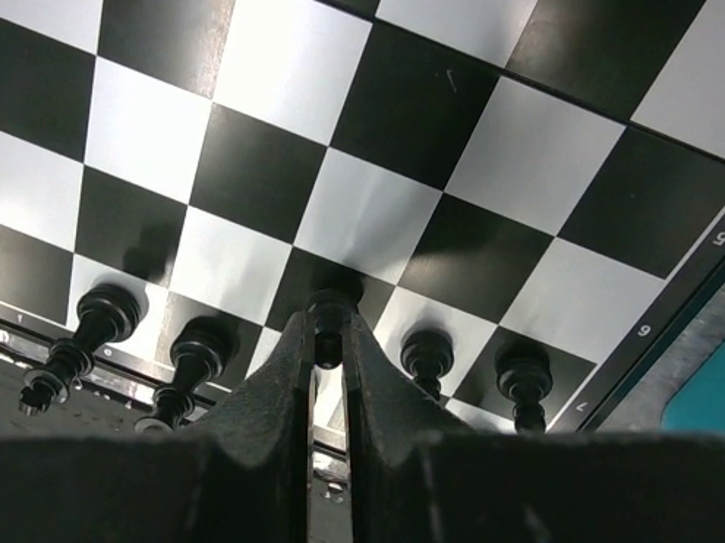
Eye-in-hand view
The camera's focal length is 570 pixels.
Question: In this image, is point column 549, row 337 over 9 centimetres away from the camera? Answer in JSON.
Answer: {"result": true}

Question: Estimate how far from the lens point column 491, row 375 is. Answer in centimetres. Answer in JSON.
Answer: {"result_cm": 17.6}

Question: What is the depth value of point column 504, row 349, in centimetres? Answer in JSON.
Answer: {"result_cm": 17.1}

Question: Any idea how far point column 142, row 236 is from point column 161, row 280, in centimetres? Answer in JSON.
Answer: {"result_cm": 1.5}

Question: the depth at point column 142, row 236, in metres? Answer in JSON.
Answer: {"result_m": 0.166}

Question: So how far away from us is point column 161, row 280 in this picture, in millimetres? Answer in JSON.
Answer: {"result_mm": 173}

